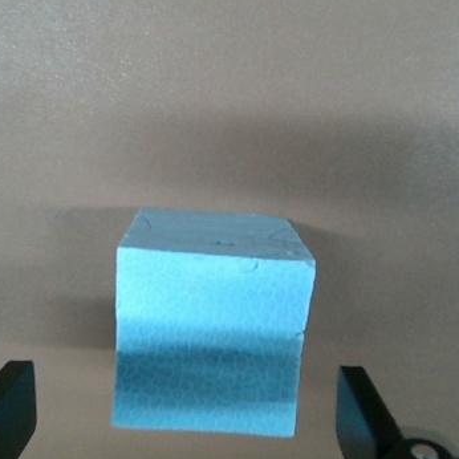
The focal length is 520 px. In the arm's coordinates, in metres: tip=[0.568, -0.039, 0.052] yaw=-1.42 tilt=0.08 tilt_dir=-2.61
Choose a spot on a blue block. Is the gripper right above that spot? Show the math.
Blue block: at (212, 316)
Where the gripper would land: (186, 396)
Gap right in the picture ≈ 0.009 m
Gap up in the picture ≈ 0.029 m
Picture right, in the arm's axes = (cos(yaw), sin(yaw)) = (cos(-1.42), sin(-1.42)) = (0.150, -0.989)
Picture up, in the arm's axes = (-sin(yaw), cos(yaw)) = (0.989, 0.150)
Move = gap right * picture right + gap up * picture up = 0.009 * (0.150, -0.989) + 0.029 * (0.989, 0.150) = (0.030, -0.005) m
New position = tip + move = (0.568, -0.039) + (0.030, -0.005) = (0.598, -0.044) m
Distance to move = sqrt(0.030^2 + (-0.005)^2) = 0.030 m
Lined up (within 0.02 m)? 0.030 >= 0.02, so no
